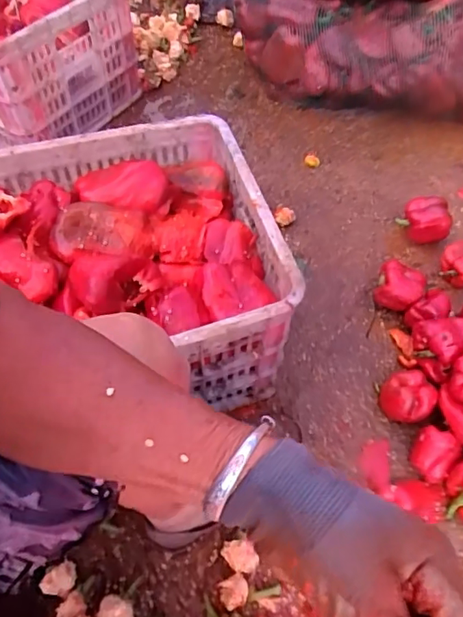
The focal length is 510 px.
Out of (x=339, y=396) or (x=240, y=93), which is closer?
(x=339, y=396)

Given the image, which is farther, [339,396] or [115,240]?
[339,396]

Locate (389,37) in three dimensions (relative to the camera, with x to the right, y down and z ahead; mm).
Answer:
(362, -619, 1101)

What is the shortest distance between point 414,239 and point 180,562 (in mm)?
696

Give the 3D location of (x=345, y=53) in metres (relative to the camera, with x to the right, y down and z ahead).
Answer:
(0.259, -0.582, 1.109)

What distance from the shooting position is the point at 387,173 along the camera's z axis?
115.7 centimetres

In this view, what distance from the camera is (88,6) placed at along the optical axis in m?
0.970

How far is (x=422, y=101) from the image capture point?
1173 millimetres

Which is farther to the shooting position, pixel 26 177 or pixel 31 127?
pixel 31 127

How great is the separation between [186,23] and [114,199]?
3.099ft

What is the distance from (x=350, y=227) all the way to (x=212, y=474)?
2.794ft

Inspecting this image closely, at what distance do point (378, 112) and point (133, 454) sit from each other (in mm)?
1160

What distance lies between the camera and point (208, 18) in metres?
1.438

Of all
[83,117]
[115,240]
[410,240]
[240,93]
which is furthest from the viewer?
[240,93]

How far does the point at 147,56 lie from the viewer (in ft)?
4.357

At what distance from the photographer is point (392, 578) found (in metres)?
0.239

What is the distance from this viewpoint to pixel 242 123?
1.208 meters

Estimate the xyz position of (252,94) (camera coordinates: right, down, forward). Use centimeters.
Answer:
(5.5, -55.4, 127.7)

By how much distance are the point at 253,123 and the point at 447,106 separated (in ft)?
1.542

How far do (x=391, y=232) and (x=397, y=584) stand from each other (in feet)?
2.894

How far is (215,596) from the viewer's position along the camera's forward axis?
711 mm

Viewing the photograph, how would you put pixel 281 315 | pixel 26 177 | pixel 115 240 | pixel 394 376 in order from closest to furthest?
1. pixel 281 315
2. pixel 115 240
3. pixel 26 177
4. pixel 394 376

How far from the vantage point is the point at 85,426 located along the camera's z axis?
28.6 centimetres
